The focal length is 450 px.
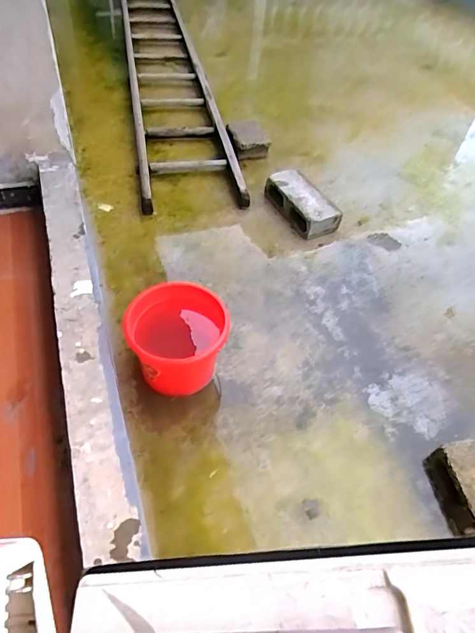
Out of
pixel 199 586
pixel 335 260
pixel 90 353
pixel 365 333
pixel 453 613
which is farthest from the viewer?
pixel 335 260

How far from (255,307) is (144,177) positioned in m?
0.794

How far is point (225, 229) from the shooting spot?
74.86 inches

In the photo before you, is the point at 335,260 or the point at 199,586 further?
the point at 335,260

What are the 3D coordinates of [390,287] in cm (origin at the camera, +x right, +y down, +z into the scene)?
(61.7, -11.7, 179.6)

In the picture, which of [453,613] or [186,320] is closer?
[453,613]

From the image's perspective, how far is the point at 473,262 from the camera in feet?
6.173

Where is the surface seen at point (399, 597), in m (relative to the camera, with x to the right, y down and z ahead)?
(0.101, 0.176, 0.279)

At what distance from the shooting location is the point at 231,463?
1.336 meters

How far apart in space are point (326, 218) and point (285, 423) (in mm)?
897

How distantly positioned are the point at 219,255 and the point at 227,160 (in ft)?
1.687

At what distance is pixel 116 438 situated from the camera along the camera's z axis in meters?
1.133

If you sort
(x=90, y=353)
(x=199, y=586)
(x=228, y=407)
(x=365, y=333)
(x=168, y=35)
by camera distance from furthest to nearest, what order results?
1. (x=168, y=35)
2. (x=365, y=333)
3. (x=228, y=407)
4. (x=90, y=353)
5. (x=199, y=586)

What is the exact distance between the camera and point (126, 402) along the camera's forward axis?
1.405 meters

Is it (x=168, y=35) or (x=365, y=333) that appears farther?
(x=168, y=35)

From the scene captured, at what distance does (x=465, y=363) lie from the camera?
160.0cm

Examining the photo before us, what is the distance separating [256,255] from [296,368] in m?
0.527

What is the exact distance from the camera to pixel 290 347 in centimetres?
161.1

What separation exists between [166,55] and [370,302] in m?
1.684

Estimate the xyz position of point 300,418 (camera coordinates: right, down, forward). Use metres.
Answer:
(0.203, 0.331, 1.445)

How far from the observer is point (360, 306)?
1717mm

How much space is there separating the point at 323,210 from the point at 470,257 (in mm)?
660

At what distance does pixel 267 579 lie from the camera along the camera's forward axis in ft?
0.988
